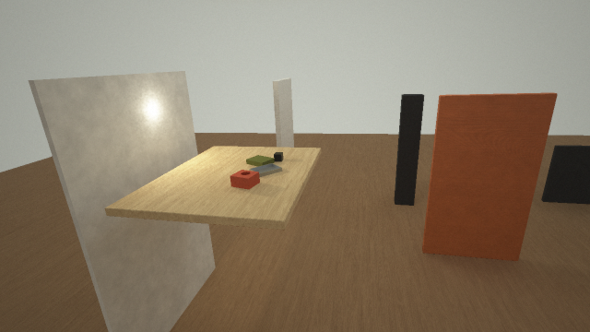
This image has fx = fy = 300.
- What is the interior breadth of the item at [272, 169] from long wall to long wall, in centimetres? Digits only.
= 8
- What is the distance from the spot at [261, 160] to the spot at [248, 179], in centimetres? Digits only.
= 26
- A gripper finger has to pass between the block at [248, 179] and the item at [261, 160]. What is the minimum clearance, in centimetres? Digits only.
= 15
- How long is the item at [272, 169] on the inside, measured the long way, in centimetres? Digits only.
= 11
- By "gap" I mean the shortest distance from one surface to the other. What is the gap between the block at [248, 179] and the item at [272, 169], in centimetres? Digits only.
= 4
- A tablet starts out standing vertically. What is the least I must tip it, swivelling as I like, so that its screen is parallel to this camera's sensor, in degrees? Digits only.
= 19
